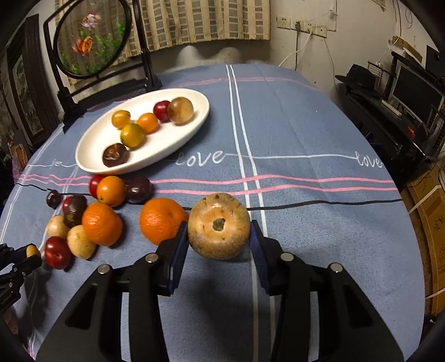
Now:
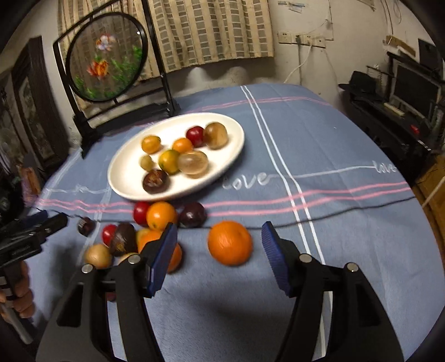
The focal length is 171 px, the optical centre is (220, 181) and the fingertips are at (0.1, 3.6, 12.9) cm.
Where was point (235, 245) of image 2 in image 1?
[162, 225]
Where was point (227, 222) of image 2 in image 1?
[161, 199]
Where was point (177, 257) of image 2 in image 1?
[115, 231]
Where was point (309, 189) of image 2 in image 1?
[269, 173]
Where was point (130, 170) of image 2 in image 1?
[98, 144]
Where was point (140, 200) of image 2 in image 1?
[95, 173]
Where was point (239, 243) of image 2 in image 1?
[166, 222]
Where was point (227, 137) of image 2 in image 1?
[193, 113]
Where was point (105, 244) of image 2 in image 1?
[63, 215]
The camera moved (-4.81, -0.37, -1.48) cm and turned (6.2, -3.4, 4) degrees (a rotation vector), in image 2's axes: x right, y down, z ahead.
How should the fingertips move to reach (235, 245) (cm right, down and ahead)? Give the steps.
Match in image 1: (162, 225)
Lens distortion: small
Corrected for the turn = (162, 225) rotated by (-6.2, 3.4, -4) degrees = (175, 248)
Disparity in x = 175 - 235 = -60 px
Pixels from centre = 175 - 220 = -45 px
Depth = (focal length · move right - pixels from centre · move ahead) / disparity = (171 · (-4.81) - (-45) · (-1.48)) / (-60) = (-822.51 - 66.6) / (-60) = -889.11 / (-60) = 14.8 cm
Right of the camera ≈ 1.4 cm
Down from the camera ≈ 5.8 cm
Offset = (right, down, depth) - fingertips = (1.4, 5.8, 14.8) - (0.1, 3.6, 12.9) = (1.3, 2.2, 1.9) cm
Between the fingers? no
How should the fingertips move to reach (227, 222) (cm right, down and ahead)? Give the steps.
Match in image 1: (161, 199)
Lens distortion: small
Corrected for the turn = (161, 199) rotated by (-6.2, 3.4, -4) degrees = (173, 221)
Disparity in x = 173 - 227 = -54 px
Pixels from centre = 173 - 220 = -47 px
Depth = (focal length · move right - pixels from centre · move ahead) / disparity = (171 · (-4.81) - (-47) · (-1.48)) / (-54) = (-822.51 - 69.56) / (-54) = -892.07 / (-54) = 16.5 cm
Right of the camera = (x - centre x) · depth / focal length = (227 - 220) · 16.5 / 171 = 0.7 cm
Down from the camera = (y - centre y) · depth / focal length = (222 - 181) · 16.5 / 171 = 4.0 cm
Offset = (right, down, depth) - fingertips = (0.7, 4.0, 16.5) - (0.1, 3.6, 12.9) = (0.6, 0.4, 3.6) cm
Between the fingers? no
